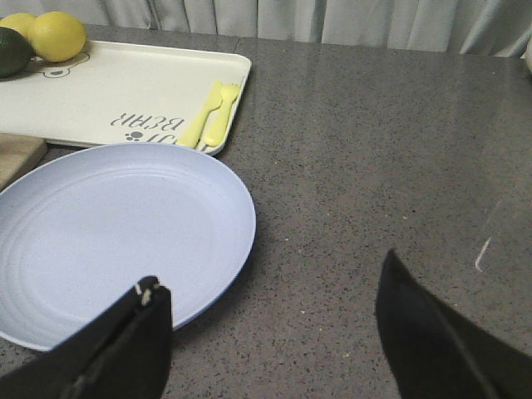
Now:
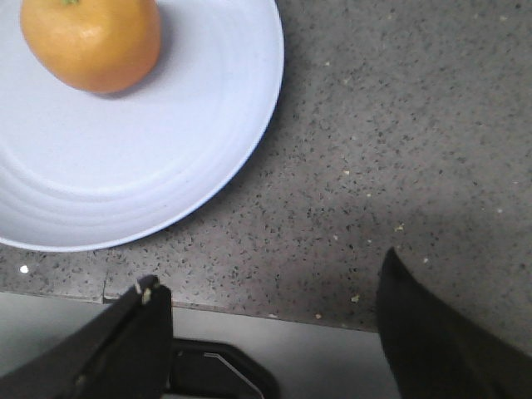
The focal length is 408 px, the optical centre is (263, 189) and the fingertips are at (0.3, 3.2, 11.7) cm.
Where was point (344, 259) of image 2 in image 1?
[303, 381]
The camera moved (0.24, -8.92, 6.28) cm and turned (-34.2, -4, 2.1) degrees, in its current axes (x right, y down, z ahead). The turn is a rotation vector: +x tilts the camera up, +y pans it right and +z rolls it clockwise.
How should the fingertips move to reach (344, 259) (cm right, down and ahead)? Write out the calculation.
Same point in image 1: (303, 381)
Lens distortion: small
Without the rotation = (303, 381) rotated by (34.2, 4, -2.1) degrees = (330, 123)
Disparity in y = 123 - 259 = -136 px
Pixels from centre = 123 - 189 = -66 px
Depth = (focal length * move down - pixels from centre * move ahead) / disparity = (408 * (-8.92) - (-66) * 6.28) / (-136) = (-3639.36 - (-414.48)) / (-136) = -3224.88 / (-136) = 23.7 cm
Right of the camera = (x - centre x) * depth / focal length = (344 - 263) * 23.7 / 408 = 4.7 cm
Down from the camera = (y - centre y) * depth / focal length = (259 - 189) * 23.7 / 408 = 4.1 cm
From the fingertips = (right, down, depth) - fingertips = (4.7, 4.1, 23.7) - (0.3, 3.2, 11.7) = (4.4, 0.9, 12.0) cm
Between the fingers? no
